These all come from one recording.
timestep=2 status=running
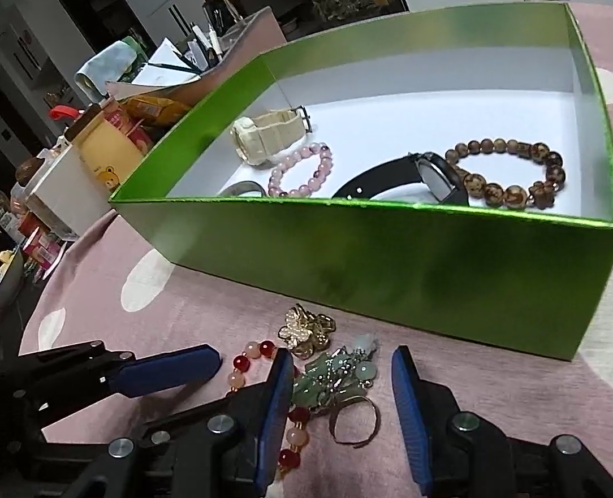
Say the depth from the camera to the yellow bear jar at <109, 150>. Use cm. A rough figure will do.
I'd say 39 cm.

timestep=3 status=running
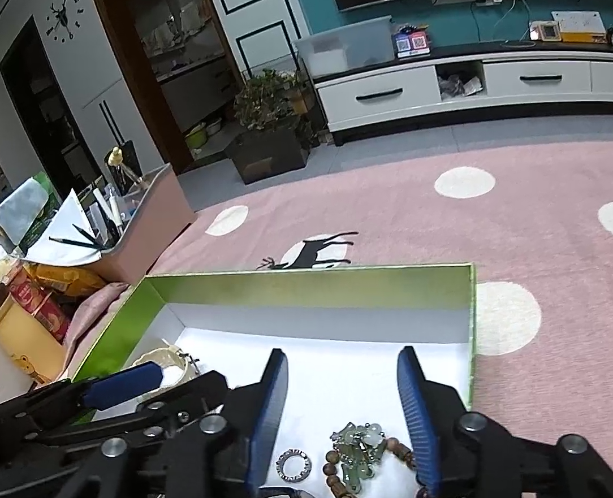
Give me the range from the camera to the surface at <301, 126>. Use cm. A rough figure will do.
Its depth is about 177 cm.

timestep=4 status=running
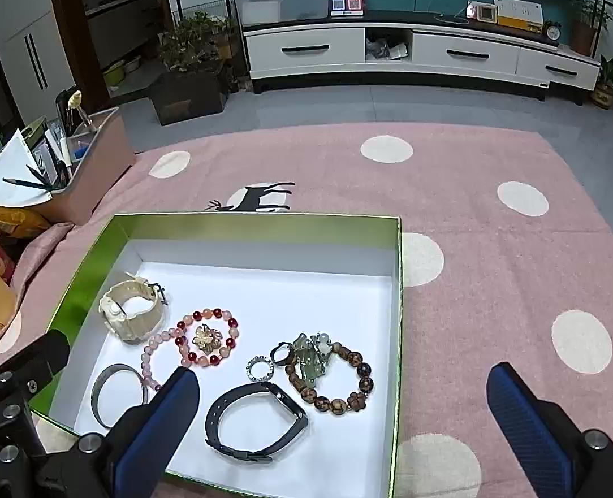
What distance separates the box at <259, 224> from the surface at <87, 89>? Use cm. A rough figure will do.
roughly 270 cm

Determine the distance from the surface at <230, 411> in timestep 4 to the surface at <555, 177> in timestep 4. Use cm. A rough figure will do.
They're about 49 cm apart.

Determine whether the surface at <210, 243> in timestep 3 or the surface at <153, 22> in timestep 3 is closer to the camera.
The surface at <210, 243> in timestep 3 is closest.

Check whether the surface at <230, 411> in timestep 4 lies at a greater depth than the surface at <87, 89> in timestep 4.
no

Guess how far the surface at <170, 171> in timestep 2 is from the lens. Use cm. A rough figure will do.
The surface at <170, 171> in timestep 2 sits about 26 cm away.

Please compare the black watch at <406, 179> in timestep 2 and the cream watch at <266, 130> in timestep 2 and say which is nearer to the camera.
Closer: the black watch

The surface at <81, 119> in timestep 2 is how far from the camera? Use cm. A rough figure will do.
Estimated at 35 cm.

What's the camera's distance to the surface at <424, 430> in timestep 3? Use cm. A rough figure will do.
Approximately 7 cm.

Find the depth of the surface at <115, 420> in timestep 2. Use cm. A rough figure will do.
Roughly 19 cm.

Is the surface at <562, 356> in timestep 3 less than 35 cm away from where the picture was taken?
yes

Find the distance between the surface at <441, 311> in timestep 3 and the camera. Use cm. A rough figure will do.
The surface at <441, 311> in timestep 3 sits about 20 cm away.

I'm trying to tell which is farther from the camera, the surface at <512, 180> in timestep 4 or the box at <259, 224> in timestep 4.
The surface at <512, 180> in timestep 4 sits farther back.

